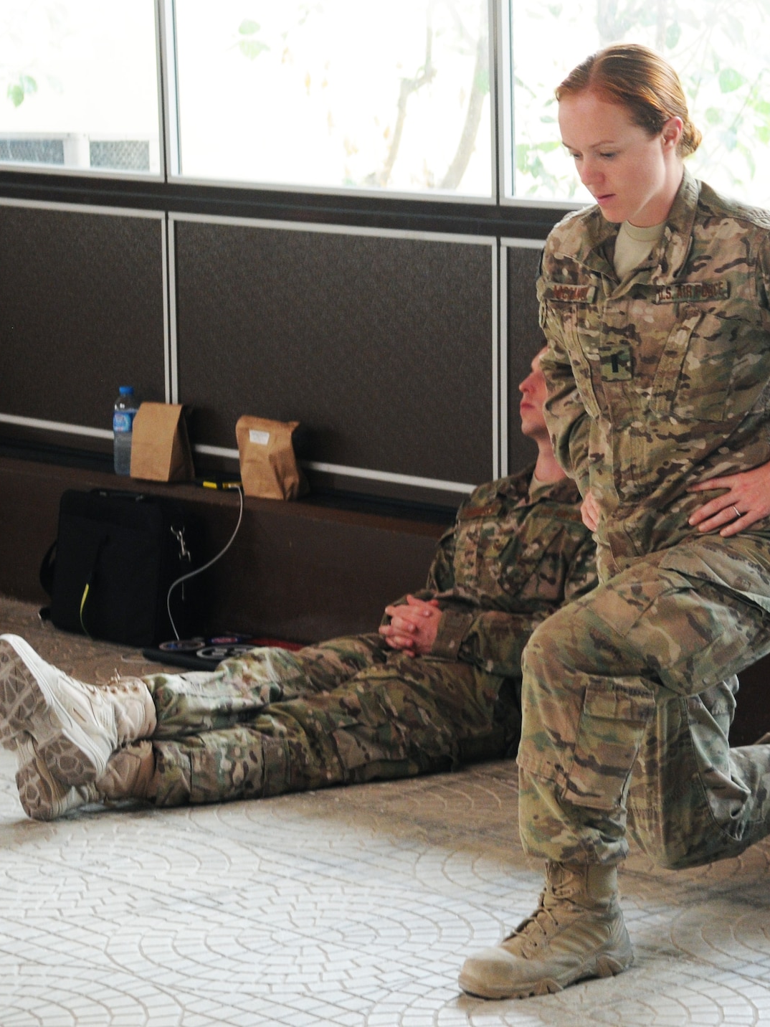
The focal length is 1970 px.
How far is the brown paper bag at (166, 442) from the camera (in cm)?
666.8
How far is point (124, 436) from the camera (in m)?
6.820
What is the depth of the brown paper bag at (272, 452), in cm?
636.3
